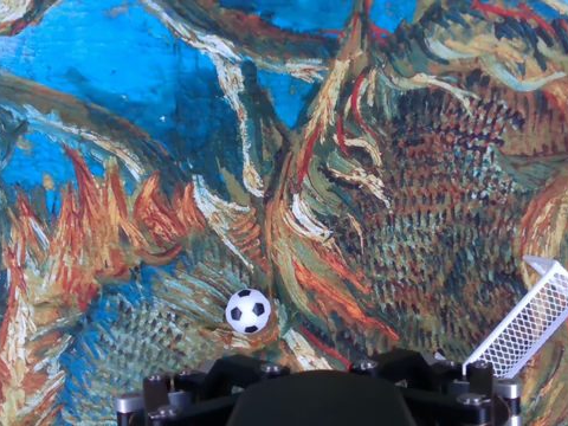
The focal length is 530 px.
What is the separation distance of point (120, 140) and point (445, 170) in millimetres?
267

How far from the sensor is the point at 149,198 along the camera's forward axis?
446 millimetres

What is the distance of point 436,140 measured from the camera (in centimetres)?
43.3

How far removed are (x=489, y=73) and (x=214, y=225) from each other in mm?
257

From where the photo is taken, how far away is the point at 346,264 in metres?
0.44

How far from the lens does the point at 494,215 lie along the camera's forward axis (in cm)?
43.1

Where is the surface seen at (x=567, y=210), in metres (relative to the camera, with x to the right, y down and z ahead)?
(0.233, -0.003, 0.426)

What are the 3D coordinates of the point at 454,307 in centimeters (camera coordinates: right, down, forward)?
(14.2, 7.8, 43.3)

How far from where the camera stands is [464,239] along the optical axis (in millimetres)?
432

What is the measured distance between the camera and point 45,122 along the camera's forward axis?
45.0 centimetres

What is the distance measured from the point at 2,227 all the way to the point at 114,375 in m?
0.15

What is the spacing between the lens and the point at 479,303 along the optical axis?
43.2cm

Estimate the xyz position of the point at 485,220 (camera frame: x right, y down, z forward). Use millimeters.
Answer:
(166, 6, 431)

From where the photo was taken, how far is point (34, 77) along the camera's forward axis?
450 mm

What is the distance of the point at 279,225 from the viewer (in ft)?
1.45

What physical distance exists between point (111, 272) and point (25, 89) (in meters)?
0.16

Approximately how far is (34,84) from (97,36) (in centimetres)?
6.4

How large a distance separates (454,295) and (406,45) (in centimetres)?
20.9
